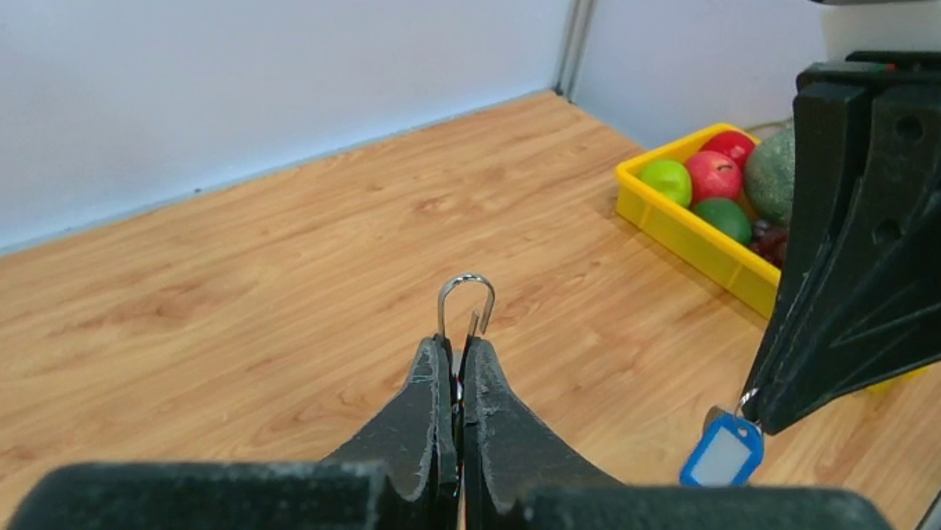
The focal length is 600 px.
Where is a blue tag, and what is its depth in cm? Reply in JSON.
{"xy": [724, 459], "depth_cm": 22.8}
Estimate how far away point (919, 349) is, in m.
0.217
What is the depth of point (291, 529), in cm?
3.3
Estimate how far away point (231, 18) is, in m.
0.625
